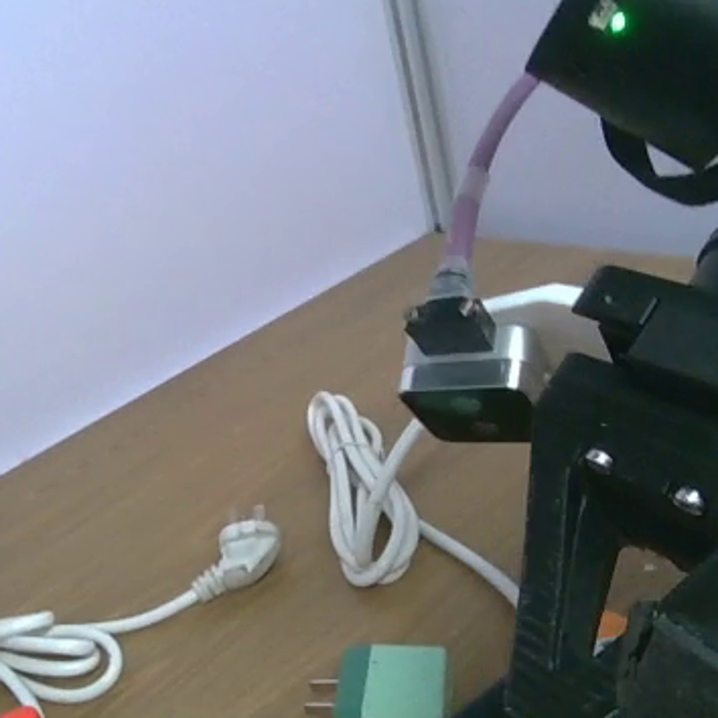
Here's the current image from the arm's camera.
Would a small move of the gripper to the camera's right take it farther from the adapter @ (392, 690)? no
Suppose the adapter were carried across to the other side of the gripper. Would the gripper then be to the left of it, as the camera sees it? no
